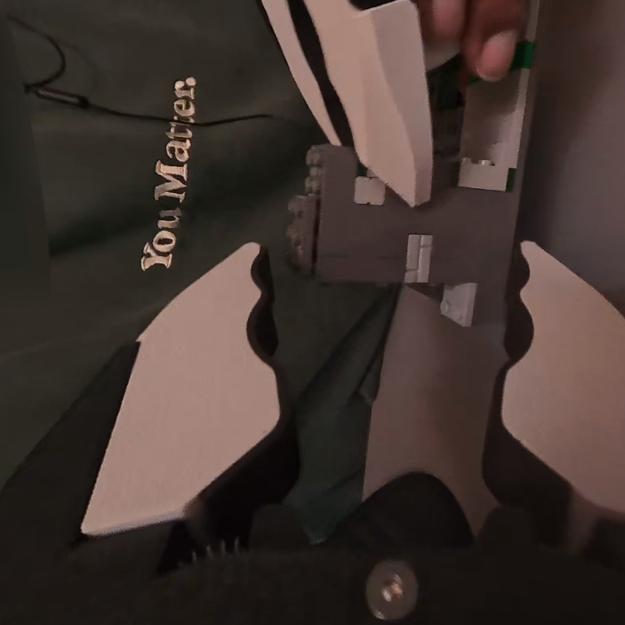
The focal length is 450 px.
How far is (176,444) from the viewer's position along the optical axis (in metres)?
0.076

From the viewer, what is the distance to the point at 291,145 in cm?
27.2

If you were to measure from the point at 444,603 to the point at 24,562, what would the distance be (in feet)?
0.168

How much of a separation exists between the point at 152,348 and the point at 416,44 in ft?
0.287

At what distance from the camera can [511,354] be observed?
0.102 m

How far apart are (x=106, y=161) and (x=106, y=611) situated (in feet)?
0.806

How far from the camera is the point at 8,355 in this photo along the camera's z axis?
0.264 meters

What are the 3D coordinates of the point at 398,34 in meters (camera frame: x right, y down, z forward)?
(0.019, -0.063, 0.094)

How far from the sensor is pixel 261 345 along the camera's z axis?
0.101 meters

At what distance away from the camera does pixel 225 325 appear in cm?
9.9

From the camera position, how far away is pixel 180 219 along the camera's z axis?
266mm

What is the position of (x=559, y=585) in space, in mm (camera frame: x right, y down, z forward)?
(28, 30, 48)

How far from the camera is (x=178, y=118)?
0.870ft

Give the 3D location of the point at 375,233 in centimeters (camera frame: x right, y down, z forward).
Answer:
(2.0, -2.5, 13.3)

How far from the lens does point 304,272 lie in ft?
0.439
